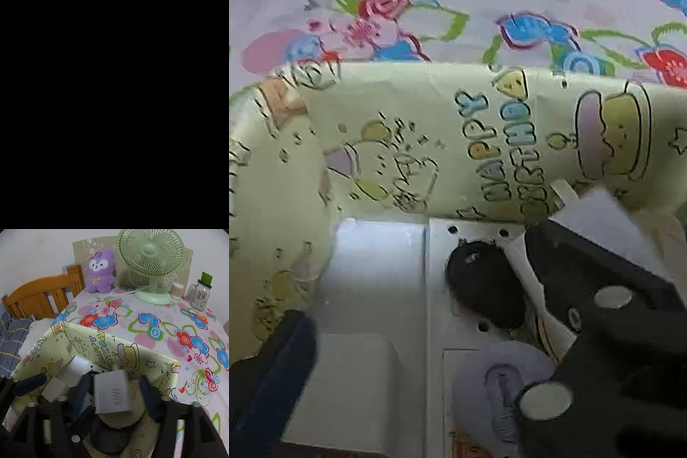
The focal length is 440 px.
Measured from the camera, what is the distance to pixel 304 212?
0.170 meters

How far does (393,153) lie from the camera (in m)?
0.171

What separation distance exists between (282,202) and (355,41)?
22.3 cm

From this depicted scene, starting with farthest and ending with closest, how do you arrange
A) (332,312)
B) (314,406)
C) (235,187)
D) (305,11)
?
(305,11)
(332,312)
(314,406)
(235,187)

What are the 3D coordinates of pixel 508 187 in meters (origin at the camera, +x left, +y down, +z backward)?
(-0.021, -0.017, -0.181)

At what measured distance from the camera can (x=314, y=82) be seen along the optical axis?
0.148 metres

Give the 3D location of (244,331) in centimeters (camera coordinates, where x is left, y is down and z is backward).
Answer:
(6.7, 3.3, -12.5)

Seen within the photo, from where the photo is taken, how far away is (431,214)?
0.200 m

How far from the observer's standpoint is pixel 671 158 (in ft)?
0.530

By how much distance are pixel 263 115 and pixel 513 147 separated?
9.3 centimetres

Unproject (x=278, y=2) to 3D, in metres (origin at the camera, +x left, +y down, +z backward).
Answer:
(0.180, -0.222, -0.370)

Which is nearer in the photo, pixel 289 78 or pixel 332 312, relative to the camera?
pixel 289 78

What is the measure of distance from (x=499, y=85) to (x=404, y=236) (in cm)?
8.9

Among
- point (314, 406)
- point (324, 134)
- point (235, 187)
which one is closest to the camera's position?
point (235, 187)

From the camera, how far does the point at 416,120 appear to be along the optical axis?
0.157 metres

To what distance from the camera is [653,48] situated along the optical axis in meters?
0.329

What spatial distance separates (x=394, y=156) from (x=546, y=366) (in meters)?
0.098

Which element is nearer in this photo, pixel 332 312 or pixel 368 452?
pixel 368 452

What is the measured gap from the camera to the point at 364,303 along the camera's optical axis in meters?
0.190

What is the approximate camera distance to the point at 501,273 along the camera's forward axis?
172mm

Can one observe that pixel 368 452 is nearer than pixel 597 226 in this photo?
Yes

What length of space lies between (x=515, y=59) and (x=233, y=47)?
24.3 centimetres

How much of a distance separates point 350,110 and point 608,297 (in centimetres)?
11.6
